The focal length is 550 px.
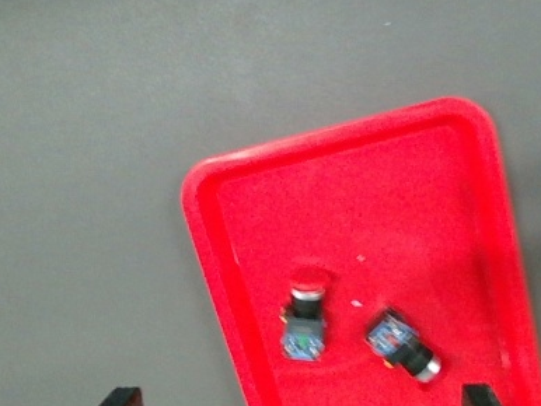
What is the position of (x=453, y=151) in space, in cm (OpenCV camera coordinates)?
(15.5, -4.3, 44.6)

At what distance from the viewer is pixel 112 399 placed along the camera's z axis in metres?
0.15

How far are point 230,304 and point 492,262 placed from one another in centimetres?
23.5

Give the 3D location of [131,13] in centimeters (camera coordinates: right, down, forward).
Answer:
(-11.4, -15.7, 47.0)

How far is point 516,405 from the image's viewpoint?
481mm

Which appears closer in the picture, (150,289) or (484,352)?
(484,352)

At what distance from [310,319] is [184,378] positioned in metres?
0.14

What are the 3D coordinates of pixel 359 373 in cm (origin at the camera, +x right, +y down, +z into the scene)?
(8.5, 16.1, 50.3)

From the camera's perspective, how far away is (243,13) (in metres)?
0.46

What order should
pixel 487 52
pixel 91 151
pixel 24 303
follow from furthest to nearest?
pixel 24 303, pixel 91 151, pixel 487 52

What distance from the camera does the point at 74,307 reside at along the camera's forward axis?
536mm

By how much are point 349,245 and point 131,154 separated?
0.683 feet

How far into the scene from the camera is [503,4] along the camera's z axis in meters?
0.42

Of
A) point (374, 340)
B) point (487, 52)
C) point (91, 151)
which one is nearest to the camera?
point (487, 52)

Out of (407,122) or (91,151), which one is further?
(91,151)

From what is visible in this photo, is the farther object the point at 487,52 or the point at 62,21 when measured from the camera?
the point at 62,21

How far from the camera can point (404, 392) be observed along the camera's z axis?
0.50m

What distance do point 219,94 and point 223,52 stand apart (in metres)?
0.04

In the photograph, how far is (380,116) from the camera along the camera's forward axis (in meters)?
0.44

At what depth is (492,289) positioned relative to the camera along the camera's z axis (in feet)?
1.52

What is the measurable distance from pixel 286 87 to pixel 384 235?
0.15 m

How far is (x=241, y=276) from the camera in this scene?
50.2 centimetres

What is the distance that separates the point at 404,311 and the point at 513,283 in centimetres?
10.0
